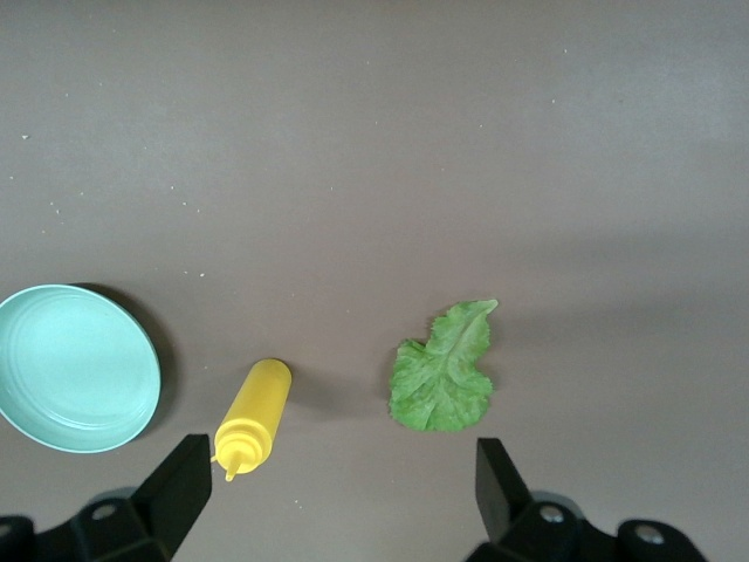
The yellow squeeze bottle lies ahead of the gripper tips, along the gripper axis, by 186mm.
Compared with the fingertips, the yellow squeeze bottle sits off to the side by 91mm to the left.
To grasp the lettuce leaf, the jaws have to slide right.
The forward distance from the fingertips along the tool axis to the lettuce leaf is 326mm.
